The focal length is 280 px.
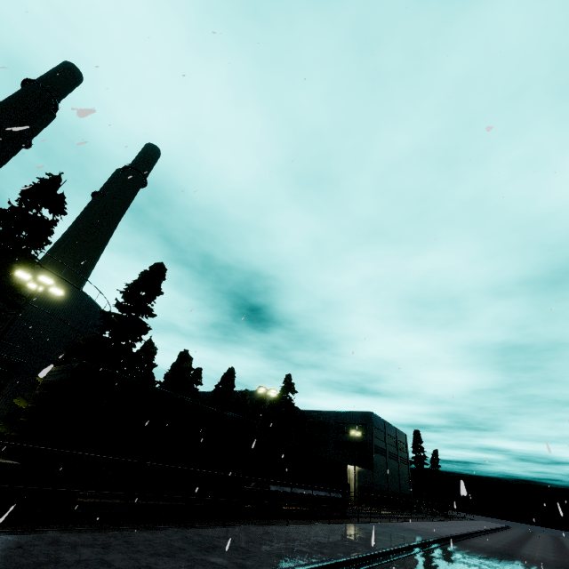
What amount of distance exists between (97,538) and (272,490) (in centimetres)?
1218

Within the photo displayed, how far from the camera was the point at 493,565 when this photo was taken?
16469 millimetres

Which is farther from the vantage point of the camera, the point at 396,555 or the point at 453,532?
the point at 453,532

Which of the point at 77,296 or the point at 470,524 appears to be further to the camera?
the point at 470,524

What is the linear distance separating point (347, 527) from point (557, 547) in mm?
36616

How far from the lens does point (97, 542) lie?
26.9ft

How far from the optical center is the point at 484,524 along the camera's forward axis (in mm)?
50594

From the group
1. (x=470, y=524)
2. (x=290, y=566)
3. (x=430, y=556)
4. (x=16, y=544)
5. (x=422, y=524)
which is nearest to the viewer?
(x=16, y=544)

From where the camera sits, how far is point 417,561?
14.3m

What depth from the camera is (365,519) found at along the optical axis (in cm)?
2659

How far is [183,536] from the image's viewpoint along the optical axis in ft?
34.1

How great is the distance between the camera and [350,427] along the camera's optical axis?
57.4 m

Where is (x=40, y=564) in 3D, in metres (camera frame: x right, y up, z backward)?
(-5.31, -6.11, -6.20)

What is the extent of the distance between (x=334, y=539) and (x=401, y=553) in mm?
3817

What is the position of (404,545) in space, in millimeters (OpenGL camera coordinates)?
(6817, -14876, -16219)

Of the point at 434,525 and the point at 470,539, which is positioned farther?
the point at 434,525

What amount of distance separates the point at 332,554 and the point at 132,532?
25.3ft

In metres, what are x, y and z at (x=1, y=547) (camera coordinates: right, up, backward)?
(-6.75, -6.26, -6.78)

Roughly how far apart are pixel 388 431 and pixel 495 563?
158ft

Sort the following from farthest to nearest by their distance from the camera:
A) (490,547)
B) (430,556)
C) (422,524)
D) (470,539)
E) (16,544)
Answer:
(422,524)
(470,539)
(490,547)
(430,556)
(16,544)

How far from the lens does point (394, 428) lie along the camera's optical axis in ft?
217

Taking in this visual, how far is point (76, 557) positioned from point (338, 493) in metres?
23.1

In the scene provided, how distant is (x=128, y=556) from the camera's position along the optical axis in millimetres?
7582
